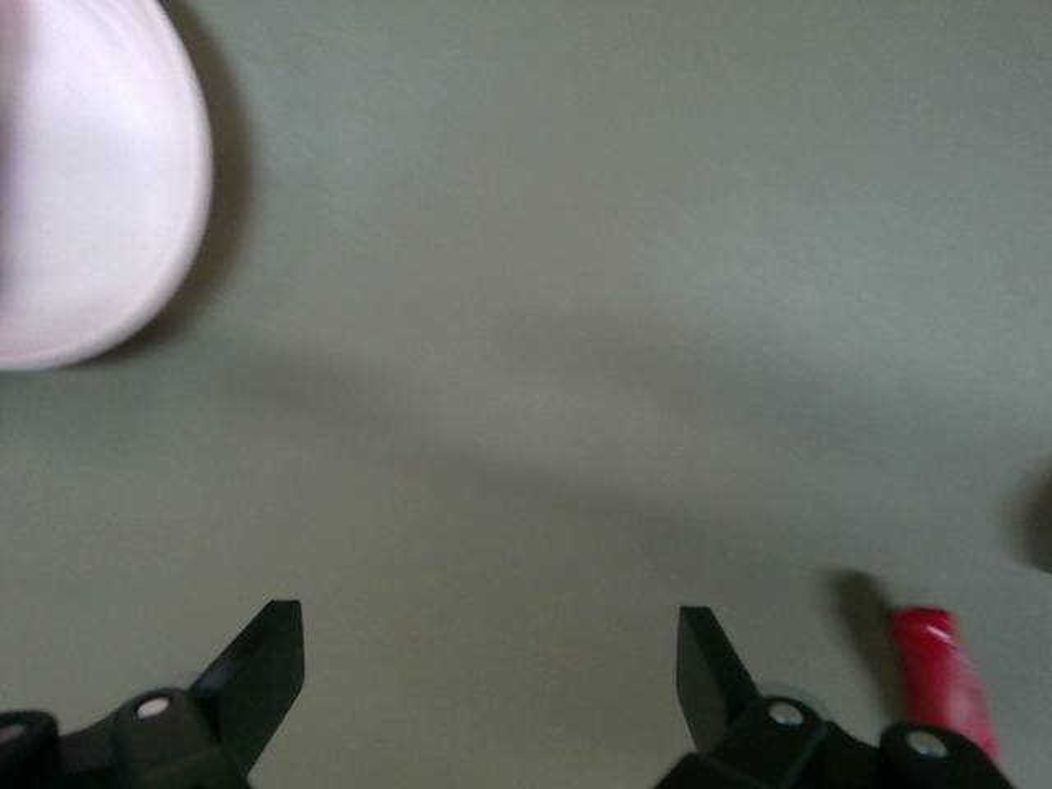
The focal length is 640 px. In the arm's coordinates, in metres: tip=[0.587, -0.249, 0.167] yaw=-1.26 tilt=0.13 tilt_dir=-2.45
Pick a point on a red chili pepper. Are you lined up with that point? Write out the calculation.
Red chili pepper: pixel (944, 689)
Where the gripper would land: (495, 455)
Error right in the picture ≈ 0.232 m
Error up in the picture ≈ -0.126 m
Picture right, in the arm's axes = (cos(yaw), sin(yaw)) = (cos(-1.26), sin(-1.26)) = (0.306, -0.952)
Picture up, in the arm's axes = (-sin(yaw), cos(yaw)) = (0.952, 0.306)
Move = error right × picture right + error up × picture up = 0.232 × (0.306, -0.952) + (-0.126) × (0.952, 0.306) = (-0.049, -0.259) m
Target = tip + move = (0.587, -0.249) + (-0.049, -0.259) = (0.538, -0.508) m
Length of the move = √((-0.049)² + (-0.259)²) = 0.264 m
Lined up (within 0.02 m)? 0.264 ≥ 0.02, so no
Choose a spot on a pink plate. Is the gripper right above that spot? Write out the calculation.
Pink plate: pixel (104, 119)
Where the gripper would land: (495, 455)
Error right in the picture ≈ -0.167 m
Error up in the picture ≈ 0.162 m
Picture right, in the arm's axes = (cos(yaw), sin(yaw)) = (cos(-1.26), sin(-1.26)) = (0.306, -0.952)
Picture up, in the arm's axes = (-sin(yaw), cos(yaw)) = (0.952, 0.306)
Move = error right × picture right + error up × picture up = -0.167 × (0.306, -0.952) + 0.162 × (0.952, 0.306) = (0.103, 0.209) m
Target = tip + move = (0.587, -0.249) + (0.103, 0.209) = (0.690, -0.040) m
Length of the move = √(0.103² + 0.209²) = 0.233 m
Lined up (within 0.02 m)? 0.233 ≥ 0.02, so no
